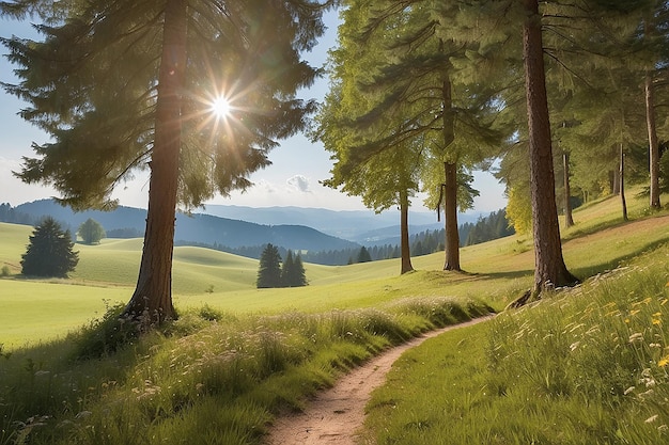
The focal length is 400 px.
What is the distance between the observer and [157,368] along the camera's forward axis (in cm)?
639

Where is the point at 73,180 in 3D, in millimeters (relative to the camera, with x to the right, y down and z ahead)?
(-7656, -1221, 11742)

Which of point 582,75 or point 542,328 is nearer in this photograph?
point 542,328

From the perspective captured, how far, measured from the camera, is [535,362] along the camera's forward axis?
173 inches

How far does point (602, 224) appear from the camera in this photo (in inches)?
1046

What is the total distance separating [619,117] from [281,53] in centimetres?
2144

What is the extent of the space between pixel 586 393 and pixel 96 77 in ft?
46.9

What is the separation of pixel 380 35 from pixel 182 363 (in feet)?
70.3

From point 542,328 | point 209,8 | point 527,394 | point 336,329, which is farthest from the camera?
point 209,8

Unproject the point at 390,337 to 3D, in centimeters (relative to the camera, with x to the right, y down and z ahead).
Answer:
(141, 291, 1010)

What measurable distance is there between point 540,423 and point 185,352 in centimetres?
560

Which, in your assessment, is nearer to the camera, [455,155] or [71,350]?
[71,350]

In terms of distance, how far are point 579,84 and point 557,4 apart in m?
2.86

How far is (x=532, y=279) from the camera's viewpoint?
16.4 metres

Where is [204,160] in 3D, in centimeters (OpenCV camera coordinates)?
(-501, -239, 1547)

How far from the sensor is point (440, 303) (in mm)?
13375

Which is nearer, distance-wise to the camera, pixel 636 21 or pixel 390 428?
pixel 390 428

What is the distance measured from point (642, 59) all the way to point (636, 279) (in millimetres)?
8946

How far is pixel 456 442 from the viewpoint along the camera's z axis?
3.25 meters

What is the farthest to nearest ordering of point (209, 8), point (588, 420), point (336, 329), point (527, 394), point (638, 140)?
1. point (638, 140)
2. point (209, 8)
3. point (336, 329)
4. point (527, 394)
5. point (588, 420)

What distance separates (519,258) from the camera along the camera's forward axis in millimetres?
26641

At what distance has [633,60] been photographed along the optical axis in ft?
37.8

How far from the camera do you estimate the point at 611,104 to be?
13414mm
